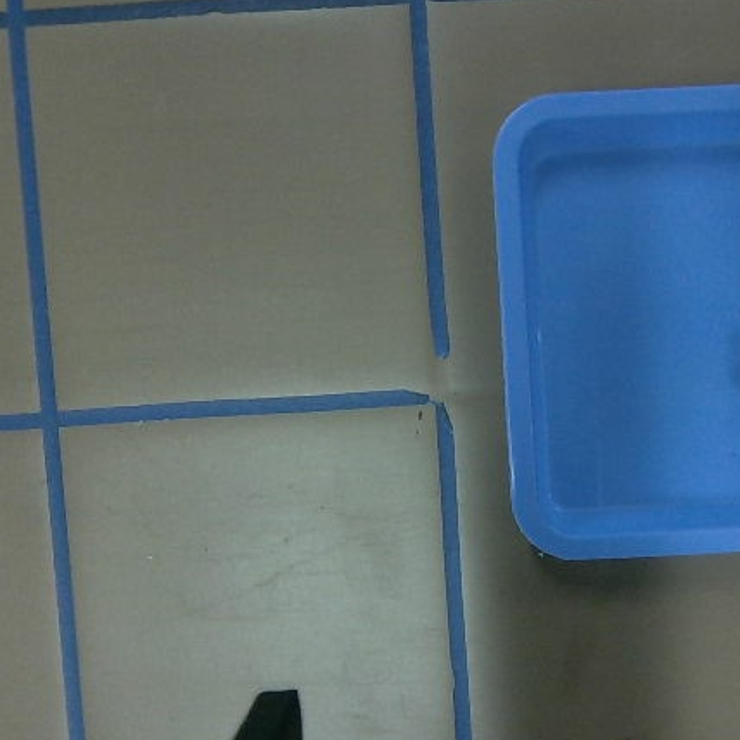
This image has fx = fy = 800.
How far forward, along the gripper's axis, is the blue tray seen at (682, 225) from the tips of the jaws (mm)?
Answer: 346
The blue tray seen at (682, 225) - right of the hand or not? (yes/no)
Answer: Yes
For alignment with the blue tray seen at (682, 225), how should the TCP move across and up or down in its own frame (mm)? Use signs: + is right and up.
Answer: [102, 131]
